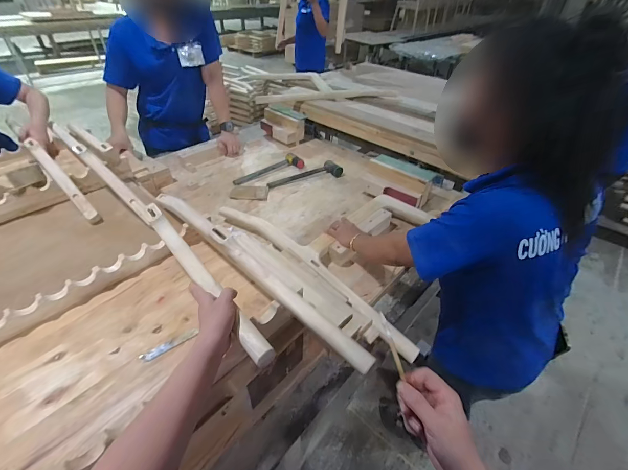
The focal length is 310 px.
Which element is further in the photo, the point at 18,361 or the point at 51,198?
the point at 51,198

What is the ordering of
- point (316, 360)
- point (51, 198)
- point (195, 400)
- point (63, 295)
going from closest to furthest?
1. point (195, 400)
2. point (63, 295)
3. point (316, 360)
4. point (51, 198)

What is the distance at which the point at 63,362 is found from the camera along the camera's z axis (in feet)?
1.746

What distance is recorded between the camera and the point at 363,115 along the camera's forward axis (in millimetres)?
1469

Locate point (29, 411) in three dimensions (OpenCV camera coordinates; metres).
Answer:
(-0.436, 0.271, 0.476)

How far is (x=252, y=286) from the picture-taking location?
2.174 feet

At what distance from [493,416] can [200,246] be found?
4.482 ft

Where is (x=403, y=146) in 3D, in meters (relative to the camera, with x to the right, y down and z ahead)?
(0.389, -0.384, 1.344)

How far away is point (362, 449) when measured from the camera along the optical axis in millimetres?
1235

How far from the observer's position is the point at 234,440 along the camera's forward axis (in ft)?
2.002

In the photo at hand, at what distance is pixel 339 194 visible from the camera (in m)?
1.277

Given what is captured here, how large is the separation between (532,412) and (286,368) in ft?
4.151

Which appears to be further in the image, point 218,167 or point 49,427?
point 218,167

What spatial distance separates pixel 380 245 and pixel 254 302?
325 mm

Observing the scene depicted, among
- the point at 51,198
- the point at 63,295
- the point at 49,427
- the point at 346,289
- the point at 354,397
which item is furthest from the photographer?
the point at 354,397

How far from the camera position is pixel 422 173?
118.3cm

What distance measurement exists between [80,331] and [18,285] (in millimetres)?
284

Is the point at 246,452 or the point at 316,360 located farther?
the point at 316,360

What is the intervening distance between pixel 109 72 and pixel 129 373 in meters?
1.274

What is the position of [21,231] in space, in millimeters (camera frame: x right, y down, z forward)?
(-791, -9, 839)

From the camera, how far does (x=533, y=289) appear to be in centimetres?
55.9

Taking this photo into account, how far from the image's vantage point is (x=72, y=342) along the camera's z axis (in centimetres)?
56.5

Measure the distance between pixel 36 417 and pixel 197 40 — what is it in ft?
4.395
